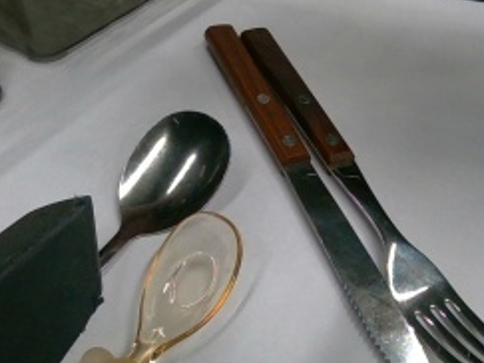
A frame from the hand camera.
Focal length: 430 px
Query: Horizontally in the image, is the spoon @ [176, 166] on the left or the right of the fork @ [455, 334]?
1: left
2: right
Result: 1
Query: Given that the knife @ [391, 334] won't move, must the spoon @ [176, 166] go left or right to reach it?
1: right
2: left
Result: 1
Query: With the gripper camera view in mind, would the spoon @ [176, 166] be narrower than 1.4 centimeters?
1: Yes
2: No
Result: 2
